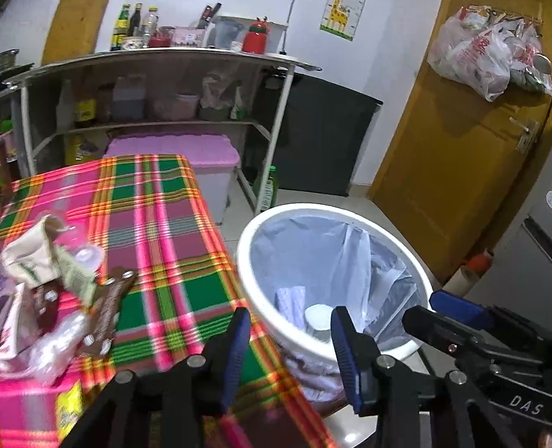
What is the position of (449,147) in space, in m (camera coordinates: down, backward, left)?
(-0.429, -1.042, -0.895)

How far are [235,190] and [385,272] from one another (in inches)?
44.01

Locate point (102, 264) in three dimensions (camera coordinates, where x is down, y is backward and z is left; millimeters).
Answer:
(36, -205, 175)

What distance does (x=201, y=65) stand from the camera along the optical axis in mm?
1014

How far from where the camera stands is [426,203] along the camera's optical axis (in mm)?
1215

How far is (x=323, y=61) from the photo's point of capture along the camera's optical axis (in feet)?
3.943

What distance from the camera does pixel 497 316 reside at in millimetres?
125

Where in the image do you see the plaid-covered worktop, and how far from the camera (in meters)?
(159, 221), 0.273 meters

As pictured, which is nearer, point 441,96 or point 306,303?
point 306,303

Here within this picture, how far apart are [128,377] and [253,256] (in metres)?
0.230

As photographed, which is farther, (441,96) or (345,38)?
(345,38)

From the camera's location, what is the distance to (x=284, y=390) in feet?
0.506

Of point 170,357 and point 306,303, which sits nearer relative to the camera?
point 170,357

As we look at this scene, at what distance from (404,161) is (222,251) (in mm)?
1442

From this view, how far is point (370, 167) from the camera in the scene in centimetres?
156.0

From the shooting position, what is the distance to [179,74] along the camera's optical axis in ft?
3.296

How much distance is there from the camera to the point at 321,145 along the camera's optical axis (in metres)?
1.356

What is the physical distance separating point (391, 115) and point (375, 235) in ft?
4.413
